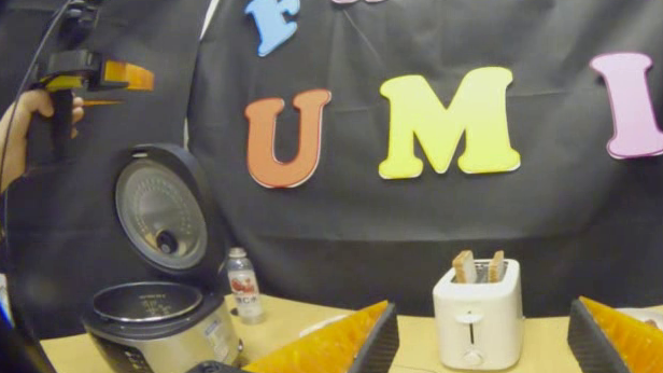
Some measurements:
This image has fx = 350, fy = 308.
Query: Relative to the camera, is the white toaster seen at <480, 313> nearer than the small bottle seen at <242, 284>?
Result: yes
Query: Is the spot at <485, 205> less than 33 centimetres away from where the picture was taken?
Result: no
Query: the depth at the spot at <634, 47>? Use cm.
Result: Maybe 54.9 centimetres.
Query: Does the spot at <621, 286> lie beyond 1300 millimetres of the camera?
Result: no
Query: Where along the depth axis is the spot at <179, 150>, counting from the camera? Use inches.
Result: Roughly 19.6 inches from the viewpoint.
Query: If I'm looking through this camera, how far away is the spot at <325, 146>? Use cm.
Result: Close to 96.3 centimetres.
